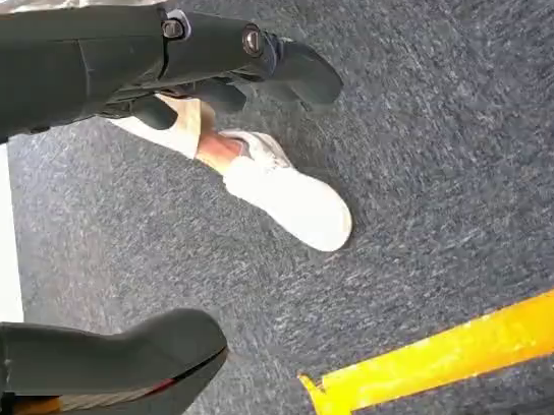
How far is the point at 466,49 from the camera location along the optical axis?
617 mm

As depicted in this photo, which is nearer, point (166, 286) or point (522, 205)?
point (522, 205)

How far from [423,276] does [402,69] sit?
302mm

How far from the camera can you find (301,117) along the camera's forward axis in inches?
30.36

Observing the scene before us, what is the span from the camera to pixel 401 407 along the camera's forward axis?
630 millimetres

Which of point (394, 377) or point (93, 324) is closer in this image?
point (394, 377)

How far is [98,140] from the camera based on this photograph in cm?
120.3

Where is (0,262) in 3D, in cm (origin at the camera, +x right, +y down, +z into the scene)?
(-101.2, 20.4, 148.6)

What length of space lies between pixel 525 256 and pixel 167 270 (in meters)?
0.691

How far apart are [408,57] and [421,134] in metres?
0.120

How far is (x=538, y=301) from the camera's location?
1.795ft

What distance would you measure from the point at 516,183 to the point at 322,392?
0.417 meters

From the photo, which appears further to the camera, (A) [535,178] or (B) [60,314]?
(B) [60,314]

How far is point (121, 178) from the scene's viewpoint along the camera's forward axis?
111.5 cm

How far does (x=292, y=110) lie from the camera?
2.577 ft

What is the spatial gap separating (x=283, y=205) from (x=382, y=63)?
26.6 centimetres

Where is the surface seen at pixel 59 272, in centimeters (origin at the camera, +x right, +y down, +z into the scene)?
(-67.6, 20.2, 128.8)

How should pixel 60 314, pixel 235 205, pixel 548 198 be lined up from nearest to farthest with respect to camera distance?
pixel 548 198 → pixel 235 205 → pixel 60 314

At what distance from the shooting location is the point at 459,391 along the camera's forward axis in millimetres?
587

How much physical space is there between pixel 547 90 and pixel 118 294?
3.181ft

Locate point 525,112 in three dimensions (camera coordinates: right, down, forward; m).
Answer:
(0.303, -0.118, 0.570)

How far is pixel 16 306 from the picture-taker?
147.0cm

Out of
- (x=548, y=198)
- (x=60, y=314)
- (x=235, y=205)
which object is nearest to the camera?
(x=548, y=198)
